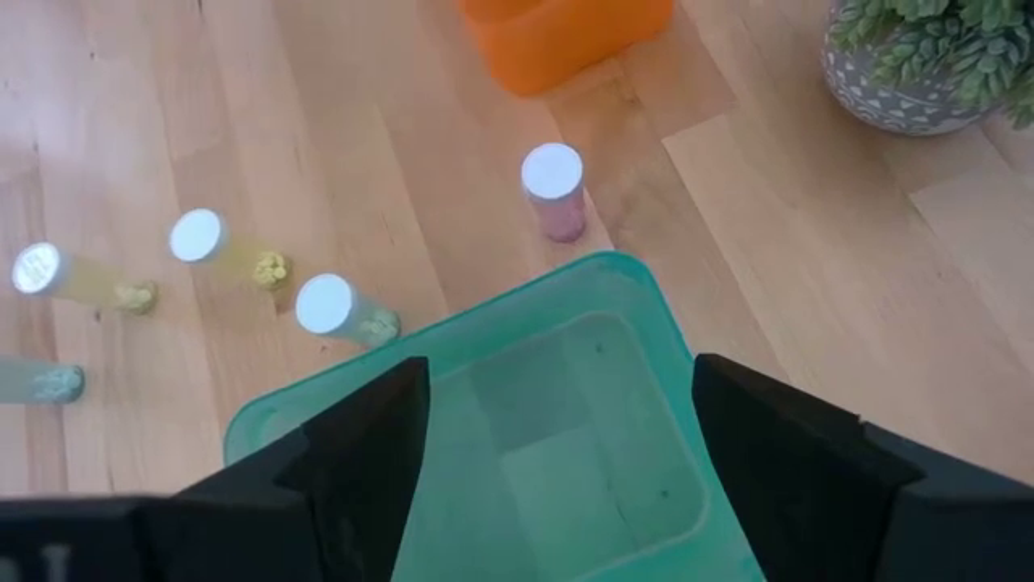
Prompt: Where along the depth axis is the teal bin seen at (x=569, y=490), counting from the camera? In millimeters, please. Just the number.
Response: 248

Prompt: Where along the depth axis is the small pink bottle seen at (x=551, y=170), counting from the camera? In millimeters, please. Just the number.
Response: 224

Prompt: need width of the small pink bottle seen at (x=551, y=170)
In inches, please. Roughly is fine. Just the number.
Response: 1

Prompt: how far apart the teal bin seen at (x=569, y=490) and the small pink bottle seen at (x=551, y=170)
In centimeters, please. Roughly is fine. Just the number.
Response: 15

